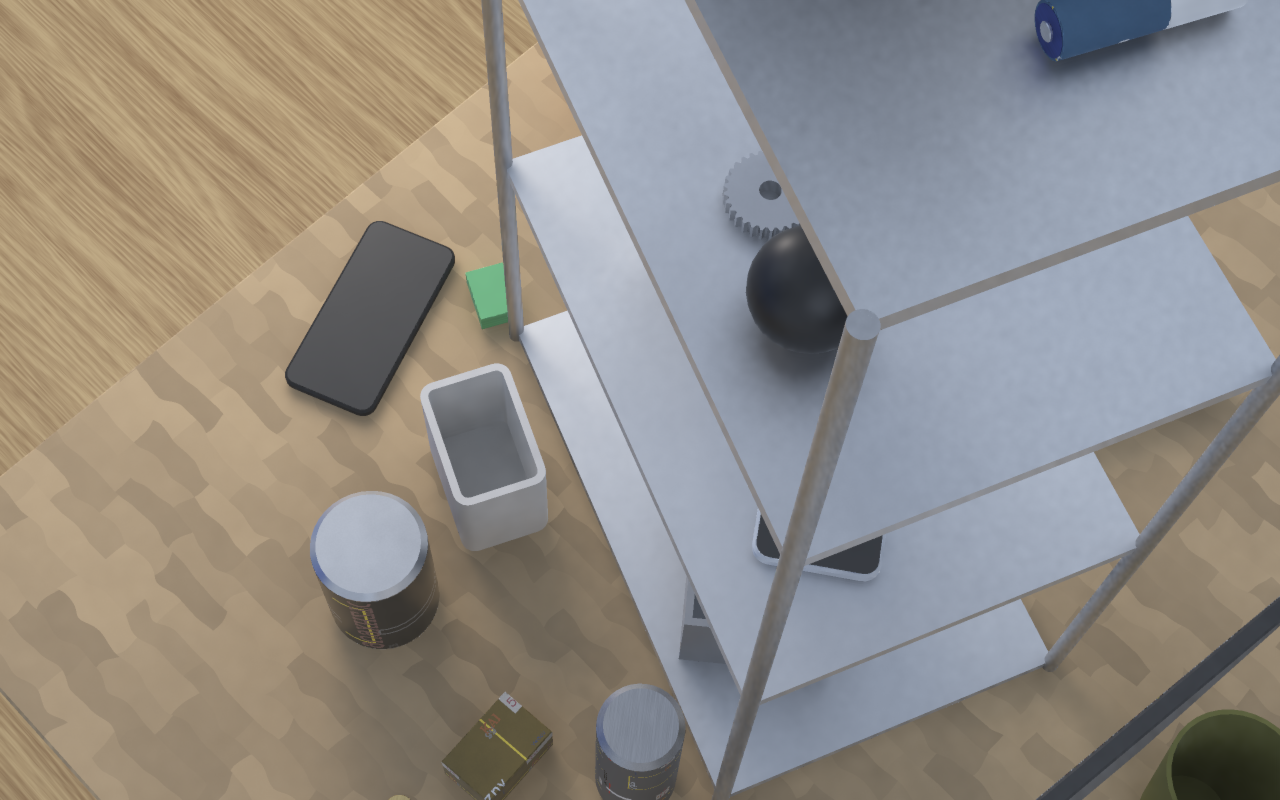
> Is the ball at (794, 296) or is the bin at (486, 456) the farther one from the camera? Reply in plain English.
My answer is the bin.
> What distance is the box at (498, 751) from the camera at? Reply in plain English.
Around 1.19 m.
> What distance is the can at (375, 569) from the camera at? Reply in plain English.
1.16 m or so.
